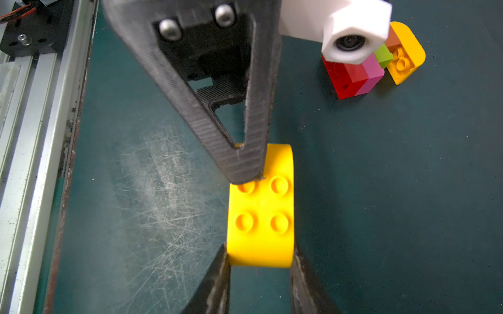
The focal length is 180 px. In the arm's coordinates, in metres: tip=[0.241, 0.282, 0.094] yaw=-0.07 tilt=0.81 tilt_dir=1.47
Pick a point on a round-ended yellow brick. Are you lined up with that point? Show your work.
Round-ended yellow brick: pixel (261, 217)
Going straight down, the gripper lands at: (255, 255)
Offset right in the image ≈ 0.002 m
Offset up in the image ≈ 0.018 m
Image right, in the arm's axes = (cos(yaw), sin(yaw)) = (cos(-0.07), sin(-0.07)) = (0.998, -0.070)
Image up, in the arm's axes = (-sin(yaw), cos(yaw)) = (0.070, 0.998)
Move = offset right × image right + offset up × image up = 0.002 × (0.998, -0.070) + 0.018 × (0.070, 0.998) = (0.003, 0.018) m
Goal = tip + move = (0.241, 0.282) + (0.003, 0.018) = (0.244, 0.300) m
Length of the move = √(0.003² + 0.018²) = 0.018 m
Lined up (within 0.02 m)? 0.018 < 0.02, so yes
